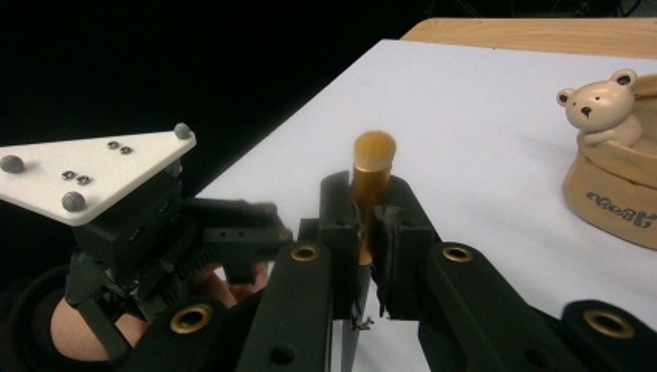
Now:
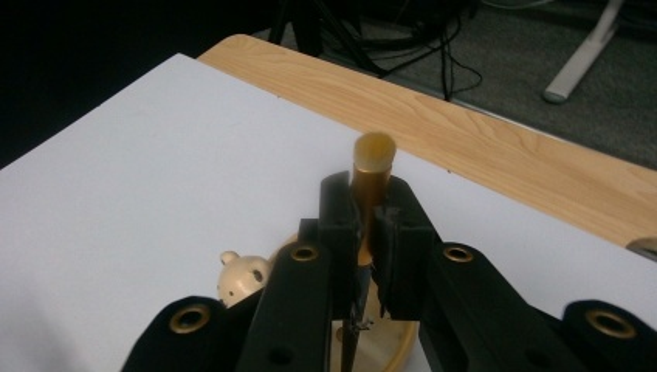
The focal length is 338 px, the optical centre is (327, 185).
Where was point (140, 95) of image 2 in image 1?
[360, 72]
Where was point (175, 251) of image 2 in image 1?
[435, 165]
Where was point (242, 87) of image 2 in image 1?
[453, 49]
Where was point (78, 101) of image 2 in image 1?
[275, 110]
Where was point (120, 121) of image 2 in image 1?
[350, 91]
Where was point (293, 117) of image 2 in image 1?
[516, 59]
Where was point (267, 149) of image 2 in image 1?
[497, 86]
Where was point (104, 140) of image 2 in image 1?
[342, 105]
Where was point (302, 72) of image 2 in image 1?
[505, 31]
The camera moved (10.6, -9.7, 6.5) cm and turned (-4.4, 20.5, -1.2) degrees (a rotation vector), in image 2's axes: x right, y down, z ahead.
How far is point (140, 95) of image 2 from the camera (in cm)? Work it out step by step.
Same point in image 1: (360, 72)
Lens distortion: small
With the camera's turn undone = (360, 72) rotated by (4.4, -20.5, 1.2) degrees = (239, 38)
Parallax in x = 239 - 140 = 99 px
Pixels from centre = 239 - 327 = -88 px
Depth = (focal length * move right - pixels from centre * move ahead) / parallax = (338 * 10.6 - (-88) * 6.5) / 99 = (3582.8 - (-572)) / 99 = 4154.8 / 99 = 42.0 cm
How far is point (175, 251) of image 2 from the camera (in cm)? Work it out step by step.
Same point in image 1: (435, 165)
Lens distortion: small
With the camera's turn undone = (435, 165) rotated by (4.4, -20.5, 1.2) degrees = (311, 141)
Parallax in x = 311 - 175 = 136 px
Pixels from centre = 311 - 327 = -16 px
Depth = (focal length * move right - pixels from centre * move ahead) / parallax = (338 * 10.6 - (-16) * 6.5) / 136 = (3582.8 - (-104)) / 136 = 3686.8 / 136 = 27.1 cm
